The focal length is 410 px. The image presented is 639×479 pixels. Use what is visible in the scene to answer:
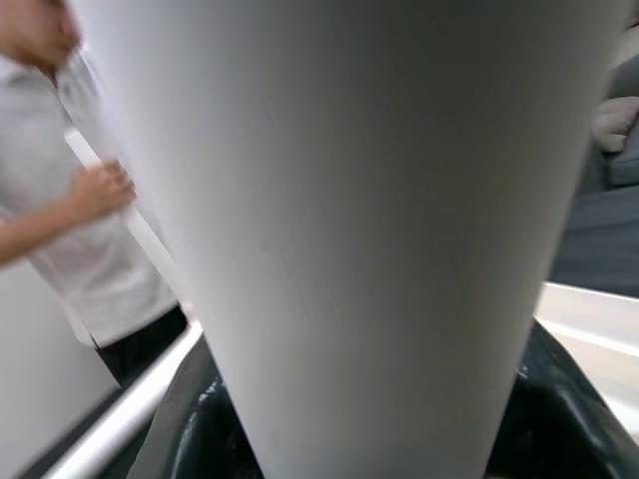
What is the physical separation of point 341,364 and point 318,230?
2.3cm

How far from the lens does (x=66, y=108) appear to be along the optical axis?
0.79 metres

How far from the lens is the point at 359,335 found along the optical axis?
2.43 inches

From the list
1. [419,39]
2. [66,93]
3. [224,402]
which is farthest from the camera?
[66,93]

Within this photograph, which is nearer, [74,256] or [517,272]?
[517,272]

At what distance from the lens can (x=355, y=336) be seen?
62 mm

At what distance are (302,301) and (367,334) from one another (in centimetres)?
1.1

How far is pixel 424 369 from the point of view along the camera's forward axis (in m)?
0.07

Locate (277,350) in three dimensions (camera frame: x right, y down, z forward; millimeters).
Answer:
(-7, 19, 65)

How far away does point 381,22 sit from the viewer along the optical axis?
0.04 meters

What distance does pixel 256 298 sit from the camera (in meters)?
0.06

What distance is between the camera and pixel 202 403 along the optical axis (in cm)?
6.6

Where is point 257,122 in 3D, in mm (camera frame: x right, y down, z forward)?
(-8, -14, 51)

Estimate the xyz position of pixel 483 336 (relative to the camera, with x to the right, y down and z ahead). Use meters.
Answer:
(0.027, 0.017, 0.066)

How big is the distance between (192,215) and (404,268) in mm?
33

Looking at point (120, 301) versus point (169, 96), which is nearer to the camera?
point (169, 96)

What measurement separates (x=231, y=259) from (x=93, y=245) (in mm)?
944

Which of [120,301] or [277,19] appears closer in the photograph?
[277,19]

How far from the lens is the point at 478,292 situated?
6.1 centimetres

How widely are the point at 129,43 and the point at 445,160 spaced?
0.04m

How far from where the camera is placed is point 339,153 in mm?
51

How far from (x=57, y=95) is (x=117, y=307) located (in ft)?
1.53

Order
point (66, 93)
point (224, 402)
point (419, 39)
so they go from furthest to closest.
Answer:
point (66, 93) → point (224, 402) → point (419, 39)
